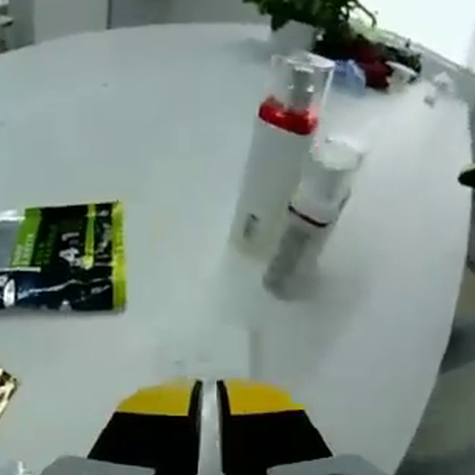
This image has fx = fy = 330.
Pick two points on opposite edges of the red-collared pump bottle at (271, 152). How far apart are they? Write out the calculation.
True size ~ 2.8 cm
Edges: (250, 146), (303, 162)
Size in pixels = sqrt((303 - 250)**2 + (162 - 146)**2) = 55 px
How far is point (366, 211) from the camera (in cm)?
22.4
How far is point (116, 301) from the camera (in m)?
0.171
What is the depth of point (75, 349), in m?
0.155
